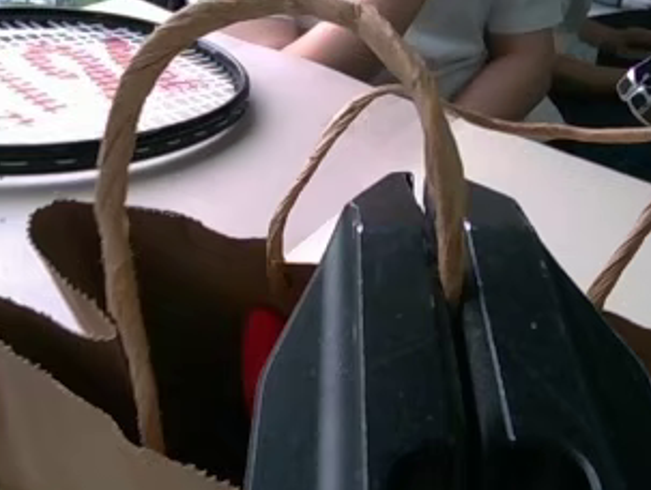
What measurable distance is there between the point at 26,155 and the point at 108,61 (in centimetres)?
18.8

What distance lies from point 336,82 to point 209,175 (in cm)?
23.5

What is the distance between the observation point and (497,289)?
0.236ft

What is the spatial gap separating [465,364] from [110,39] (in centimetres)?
68.2

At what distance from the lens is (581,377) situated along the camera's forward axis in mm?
65

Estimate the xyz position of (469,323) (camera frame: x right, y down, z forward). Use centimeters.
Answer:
(1.2, 0.6, 7.1)

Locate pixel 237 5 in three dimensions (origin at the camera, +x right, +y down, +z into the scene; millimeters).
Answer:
(-9, -26, 89)

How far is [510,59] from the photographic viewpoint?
103.0 cm

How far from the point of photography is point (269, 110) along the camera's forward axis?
25.99 inches

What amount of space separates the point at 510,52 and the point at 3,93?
66.0 cm

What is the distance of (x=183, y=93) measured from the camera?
627mm

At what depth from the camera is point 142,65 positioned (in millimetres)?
108

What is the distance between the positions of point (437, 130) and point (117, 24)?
0.70 metres

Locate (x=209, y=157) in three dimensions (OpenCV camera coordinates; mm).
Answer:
(-78, -60, 575)

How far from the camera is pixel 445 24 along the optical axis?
0.98 m

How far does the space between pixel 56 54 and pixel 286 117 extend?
0.603 feet

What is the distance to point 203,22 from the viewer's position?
91mm

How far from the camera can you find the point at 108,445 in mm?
131
